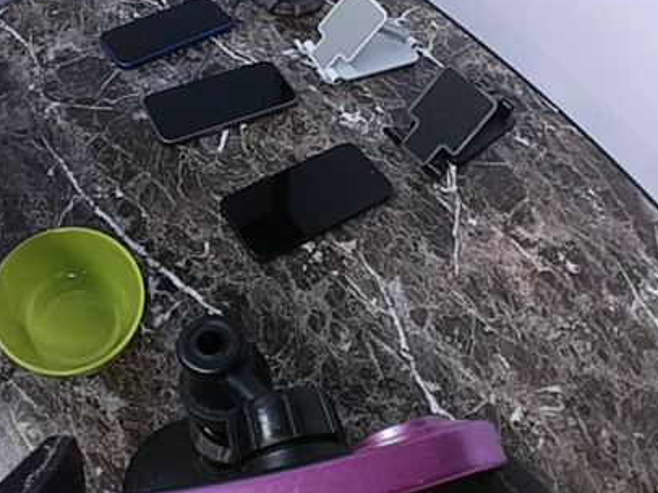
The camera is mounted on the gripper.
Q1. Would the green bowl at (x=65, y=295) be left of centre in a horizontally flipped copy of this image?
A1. no

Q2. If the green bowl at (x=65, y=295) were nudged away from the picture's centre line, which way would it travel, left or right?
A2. left

